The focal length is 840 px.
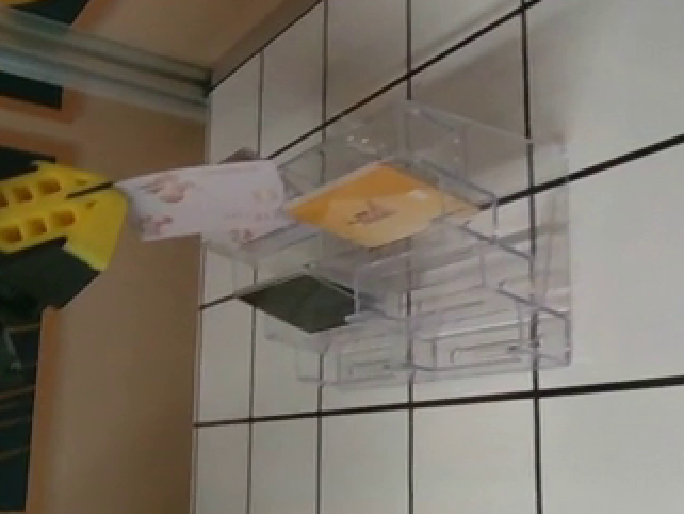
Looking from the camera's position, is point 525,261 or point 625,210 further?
point 525,261

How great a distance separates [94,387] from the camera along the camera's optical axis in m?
0.760

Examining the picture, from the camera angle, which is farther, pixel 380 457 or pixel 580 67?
pixel 380 457

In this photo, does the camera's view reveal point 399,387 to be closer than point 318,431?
Yes

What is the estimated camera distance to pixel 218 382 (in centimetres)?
69.2

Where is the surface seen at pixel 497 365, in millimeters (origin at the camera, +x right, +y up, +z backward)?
(78, -54, -414)

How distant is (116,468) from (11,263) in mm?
404

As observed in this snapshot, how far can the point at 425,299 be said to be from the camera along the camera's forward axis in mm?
471

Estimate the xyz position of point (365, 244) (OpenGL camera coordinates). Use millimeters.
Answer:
(13, 6, -433)

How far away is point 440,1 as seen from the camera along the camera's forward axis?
502 millimetres

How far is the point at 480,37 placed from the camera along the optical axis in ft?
1.525

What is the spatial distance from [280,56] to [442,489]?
0.380 meters

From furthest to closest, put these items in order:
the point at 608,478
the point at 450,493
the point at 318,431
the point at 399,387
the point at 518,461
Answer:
the point at 318,431, the point at 399,387, the point at 450,493, the point at 518,461, the point at 608,478

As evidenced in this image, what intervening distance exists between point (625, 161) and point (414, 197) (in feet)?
0.312

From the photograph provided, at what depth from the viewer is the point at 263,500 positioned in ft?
1.978

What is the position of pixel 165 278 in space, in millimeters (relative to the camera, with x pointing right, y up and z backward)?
(-163, -21, -812)

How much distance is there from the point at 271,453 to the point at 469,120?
284 millimetres

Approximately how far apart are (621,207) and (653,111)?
0.043m

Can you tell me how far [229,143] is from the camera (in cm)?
73.9

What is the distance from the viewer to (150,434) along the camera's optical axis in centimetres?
77.5

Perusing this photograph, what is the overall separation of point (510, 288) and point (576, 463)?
0.309 feet

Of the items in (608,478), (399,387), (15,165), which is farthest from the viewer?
(15,165)

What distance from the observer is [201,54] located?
2.667 feet
